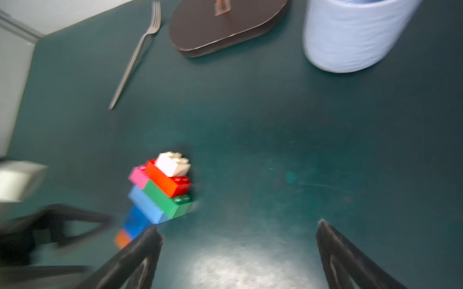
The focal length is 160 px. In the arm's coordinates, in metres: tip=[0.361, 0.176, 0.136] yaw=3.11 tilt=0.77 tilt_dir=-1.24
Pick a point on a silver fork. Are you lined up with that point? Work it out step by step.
Silver fork: pixel (155, 25)
Spot straight below the gripper: (266, 207)
Error right in the picture ≈ -0.224 m
Error up in the picture ≈ 0.335 m
Picture right, in the arm's axes = (cos(yaw), sin(yaw)) = (cos(3.11), sin(3.11)) = (-1.000, 0.032)
Picture up, in the arm's axes = (-sin(yaw), cos(yaw)) = (-0.032, -1.000)
Move = error right × picture right + error up × picture up = -0.224 × (-1.000, 0.032) + 0.335 × (-0.032, -1.000) = (0.213, -0.342) m
Target = tip + move = (0.361, 0.176) + (0.213, -0.342) = (0.574, -0.166) m
Distance to move = √(0.213² + (-0.342)²) = 0.403 m
Lined up (within 0.02 m)? 0.403 ≥ 0.02, so no
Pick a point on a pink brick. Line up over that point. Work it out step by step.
Pink brick: pixel (137, 177)
Spot straight below the gripper: (266, 207)
Error right in the picture ≈ -0.190 m
Error up in the picture ≈ 0.035 m
Picture right, in the arm's axes = (cos(yaw), sin(yaw)) = (cos(3.11), sin(3.11)) = (-1.000, 0.032)
Picture up, in the arm's axes = (-sin(yaw), cos(yaw)) = (-0.032, -1.000)
Move = error right × picture right + error up × picture up = -0.190 × (-1.000, 0.032) + 0.035 × (-0.032, -1.000) = (0.189, -0.041) m
Target = tip + move = (0.361, 0.176) + (0.189, -0.041) = (0.550, 0.135) m
Distance to move = √(0.189² + (-0.041)²) = 0.193 m
Lined up before moving (within 0.02 m)? 0.193 ≥ 0.02, so no
